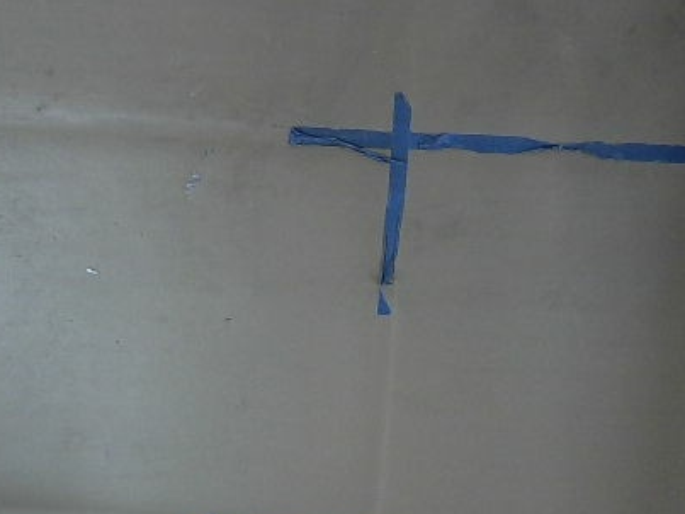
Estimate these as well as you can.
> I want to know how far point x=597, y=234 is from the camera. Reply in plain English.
In this image, the depth of point x=597, y=234 is roughly 47.4 centimeters.
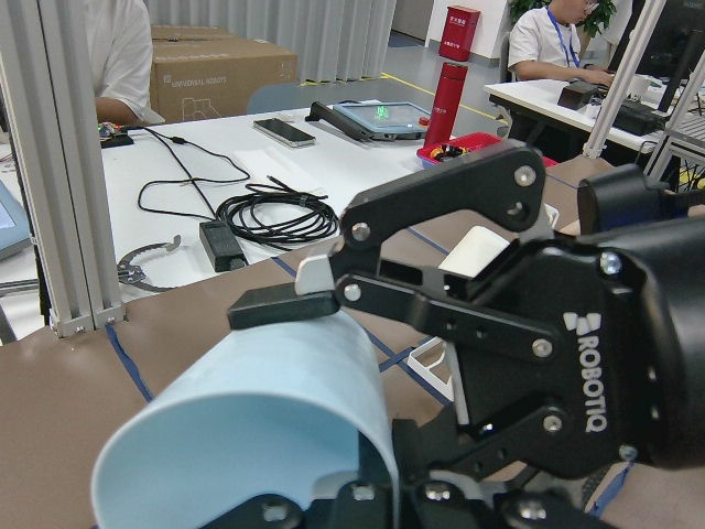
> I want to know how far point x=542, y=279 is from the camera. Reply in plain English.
In this image, the depth of point x=542, y=279 is roughly 15.0 centimeters.
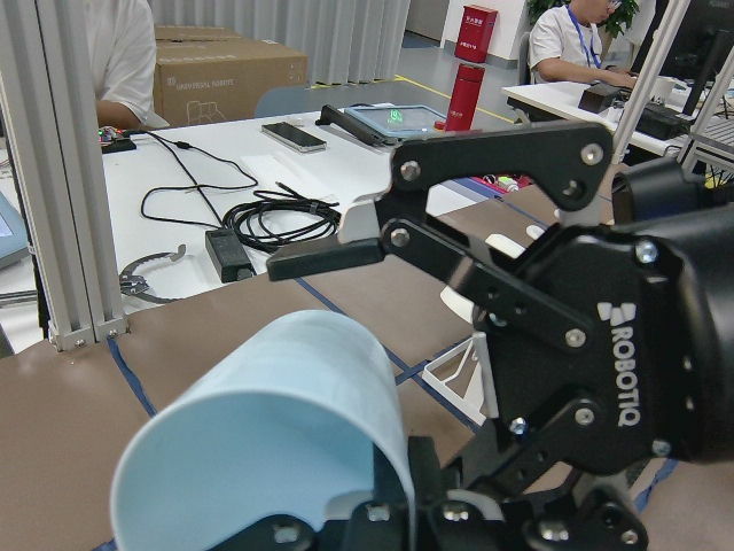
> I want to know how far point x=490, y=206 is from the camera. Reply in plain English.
In this image, the depth of point x=490, y=206 is roughly 97.6 centimeters.
